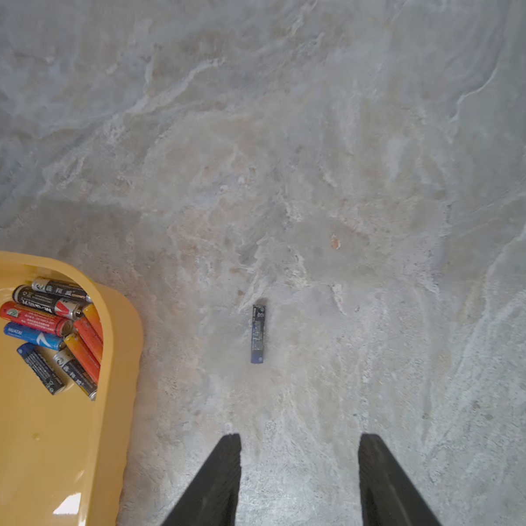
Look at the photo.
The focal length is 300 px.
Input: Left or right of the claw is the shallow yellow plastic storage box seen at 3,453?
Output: left
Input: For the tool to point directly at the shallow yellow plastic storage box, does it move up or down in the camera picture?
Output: down
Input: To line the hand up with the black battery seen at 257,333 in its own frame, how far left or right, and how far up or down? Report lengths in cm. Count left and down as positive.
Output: [+3.5, +5.3]
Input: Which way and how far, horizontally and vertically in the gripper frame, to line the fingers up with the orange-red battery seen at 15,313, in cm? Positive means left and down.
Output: [+22.0, +3.6]
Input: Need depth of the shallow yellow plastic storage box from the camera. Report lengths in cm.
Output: 22.7
